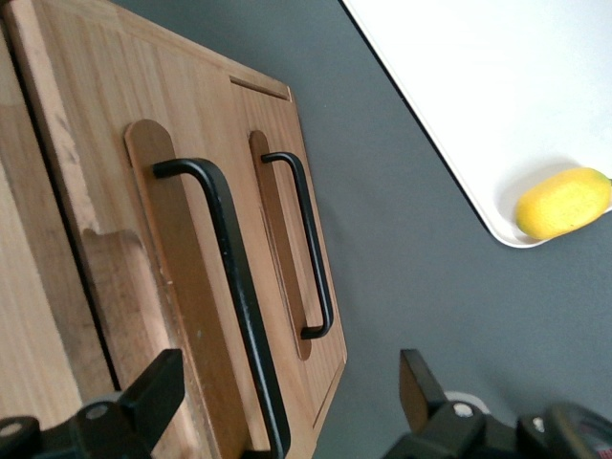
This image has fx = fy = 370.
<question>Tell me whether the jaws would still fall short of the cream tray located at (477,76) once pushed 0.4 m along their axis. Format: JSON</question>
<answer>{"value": false}</answer>
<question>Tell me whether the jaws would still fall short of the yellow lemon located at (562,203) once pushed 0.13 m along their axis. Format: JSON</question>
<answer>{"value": true}</answer>
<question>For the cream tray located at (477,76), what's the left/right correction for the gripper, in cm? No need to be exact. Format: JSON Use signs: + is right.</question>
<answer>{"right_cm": 17}</answer>
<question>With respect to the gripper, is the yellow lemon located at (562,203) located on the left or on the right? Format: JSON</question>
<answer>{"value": "right"}</answer>
